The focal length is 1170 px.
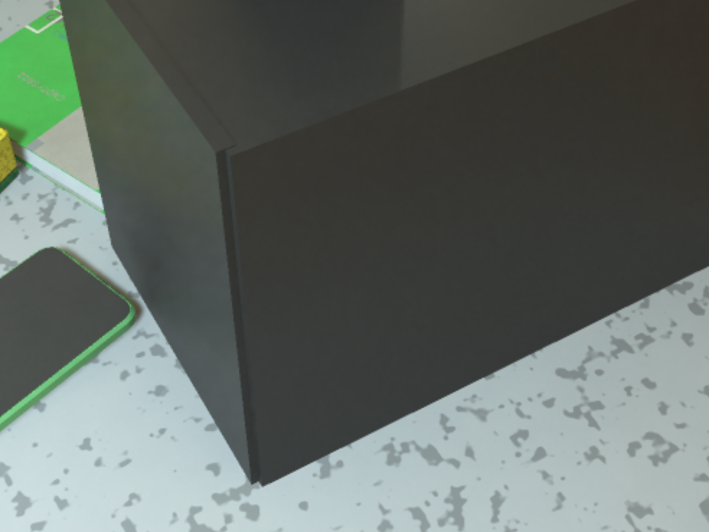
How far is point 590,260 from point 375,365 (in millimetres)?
118

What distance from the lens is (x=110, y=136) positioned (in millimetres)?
524

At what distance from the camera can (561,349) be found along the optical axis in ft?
1.939

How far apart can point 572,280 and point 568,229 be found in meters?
0.042

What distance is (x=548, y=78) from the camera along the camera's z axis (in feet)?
1.450

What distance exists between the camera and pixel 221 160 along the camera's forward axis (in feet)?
1.264

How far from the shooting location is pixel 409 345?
0.522 m

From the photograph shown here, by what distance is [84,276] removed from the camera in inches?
23.98

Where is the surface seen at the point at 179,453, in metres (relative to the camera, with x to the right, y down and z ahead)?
(-0.082, 0.087, 0.550)

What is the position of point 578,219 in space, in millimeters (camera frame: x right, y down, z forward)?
(100, -21, 524)

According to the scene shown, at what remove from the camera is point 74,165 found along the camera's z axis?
65.0 cm

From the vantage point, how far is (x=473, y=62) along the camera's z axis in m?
0.413

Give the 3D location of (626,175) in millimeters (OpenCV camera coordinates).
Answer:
(120, -40, 520)

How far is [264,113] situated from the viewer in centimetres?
39.5
